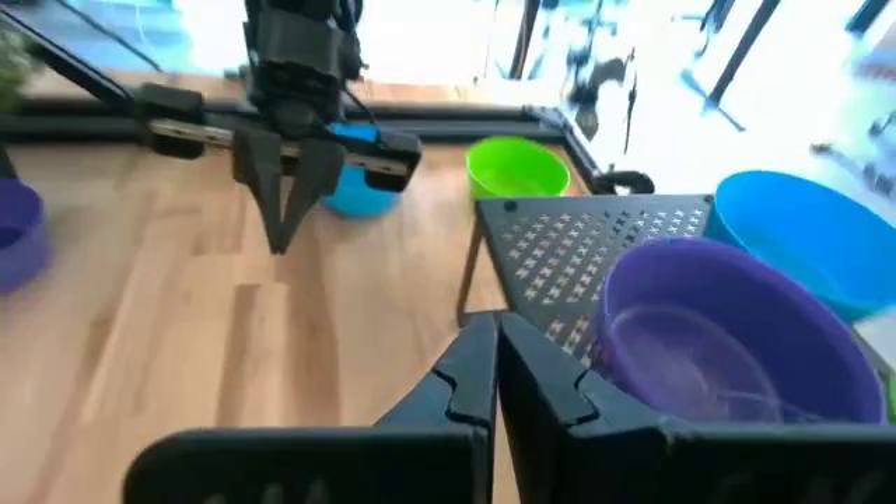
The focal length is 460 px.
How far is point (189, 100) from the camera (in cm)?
29.4
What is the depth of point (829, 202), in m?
0.299
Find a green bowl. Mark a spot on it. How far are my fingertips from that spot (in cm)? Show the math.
Where the fingertips would meet: at (500, 330), depth: about 10.9 cm
Green bowl: at (514, 170), depth: about 55.9 cm
Forward = object depth - fingertip depth = 55.9 - 10.9 = 45.0 cm
Right of the fingertips: about 6.1 cm
Down from the fingertips: about -12.0 cm
Total distance = sqrt(forward^2 + right^2 + down^2) = sqrt(45.0^2 + 6.1^2 + (-12.0)^2) = 47.0 cm
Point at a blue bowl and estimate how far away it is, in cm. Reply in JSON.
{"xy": [779, 216], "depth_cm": 31.6}
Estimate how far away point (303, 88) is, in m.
0.308
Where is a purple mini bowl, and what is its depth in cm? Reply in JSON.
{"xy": [14, 266], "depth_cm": 35.9}
